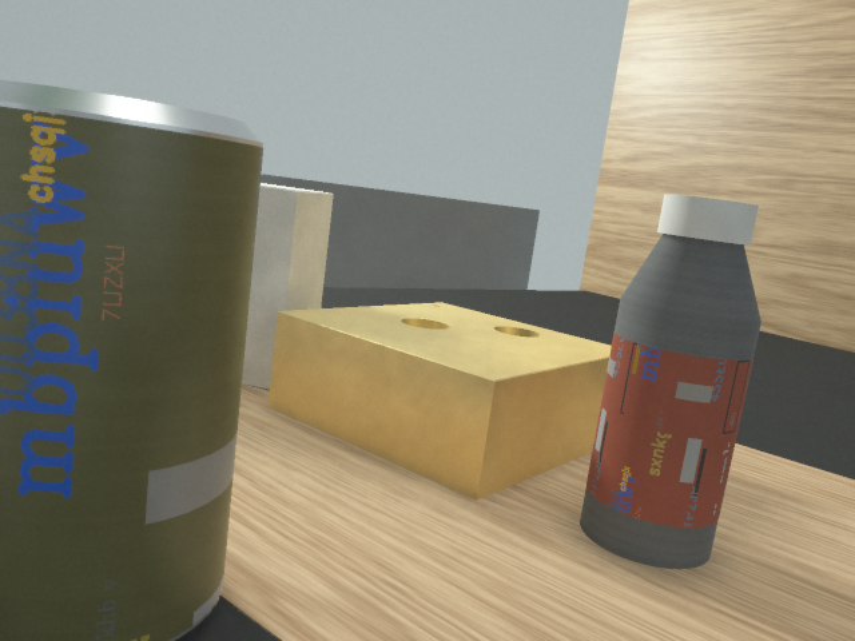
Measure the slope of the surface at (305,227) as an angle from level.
about 90°

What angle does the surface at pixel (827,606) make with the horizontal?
about 0°

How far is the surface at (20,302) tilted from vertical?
about 0°

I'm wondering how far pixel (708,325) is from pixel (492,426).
about 8.7 centimeters

